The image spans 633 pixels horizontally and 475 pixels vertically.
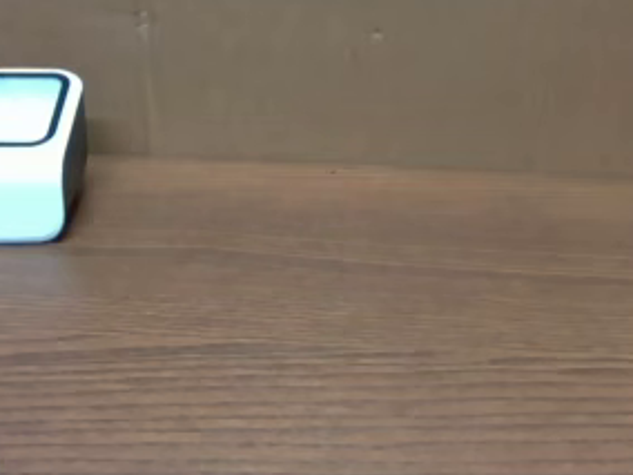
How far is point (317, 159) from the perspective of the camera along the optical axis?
0.631 metres

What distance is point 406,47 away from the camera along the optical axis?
1.896 ft

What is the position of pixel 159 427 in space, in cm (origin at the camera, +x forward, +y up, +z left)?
(35.3, -9.0, 7.4)

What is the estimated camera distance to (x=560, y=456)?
33.7 cm

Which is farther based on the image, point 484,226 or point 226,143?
point 226,143

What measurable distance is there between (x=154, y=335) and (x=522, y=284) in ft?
0.754

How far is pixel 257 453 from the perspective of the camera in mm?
339

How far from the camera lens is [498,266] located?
48.2cm

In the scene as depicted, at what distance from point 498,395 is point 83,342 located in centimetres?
22.6

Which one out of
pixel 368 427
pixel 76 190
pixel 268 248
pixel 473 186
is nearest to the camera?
pixel 368 427

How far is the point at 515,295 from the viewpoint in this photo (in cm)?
45.3

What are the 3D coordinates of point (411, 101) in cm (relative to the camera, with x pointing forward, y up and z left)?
(59.9, 11.4, -8.0)

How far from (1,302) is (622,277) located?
15.44 inches

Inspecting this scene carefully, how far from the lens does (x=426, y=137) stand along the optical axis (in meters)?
0.613

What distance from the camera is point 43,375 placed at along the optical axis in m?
0.384

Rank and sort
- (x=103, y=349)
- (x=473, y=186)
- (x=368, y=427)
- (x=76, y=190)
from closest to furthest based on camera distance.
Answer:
(x=368, y=427) < (x=103, y=349) < (x=76, y=190) < (x=473, y=186)

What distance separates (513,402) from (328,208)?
0.233 m

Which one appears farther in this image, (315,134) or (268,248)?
(315,134)

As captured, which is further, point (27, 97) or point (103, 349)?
point (27, 97)

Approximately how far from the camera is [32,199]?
0.484 metres

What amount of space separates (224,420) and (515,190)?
0.332 metres

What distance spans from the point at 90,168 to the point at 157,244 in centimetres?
14.9

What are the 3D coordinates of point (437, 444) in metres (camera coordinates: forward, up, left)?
(0.343, -0.097, -0.057)
